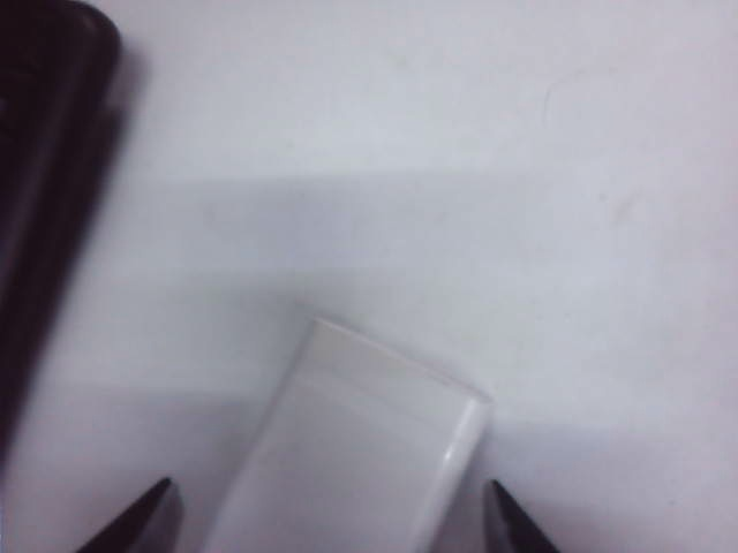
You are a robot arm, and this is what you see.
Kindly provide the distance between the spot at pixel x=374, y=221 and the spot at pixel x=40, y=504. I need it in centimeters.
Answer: 13.7 centimeters
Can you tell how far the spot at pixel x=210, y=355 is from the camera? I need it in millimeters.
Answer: 159 millimeters
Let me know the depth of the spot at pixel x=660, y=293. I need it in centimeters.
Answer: 13.0 centimeters
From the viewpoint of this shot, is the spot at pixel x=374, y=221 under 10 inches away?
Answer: yes
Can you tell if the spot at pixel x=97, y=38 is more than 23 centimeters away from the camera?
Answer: no
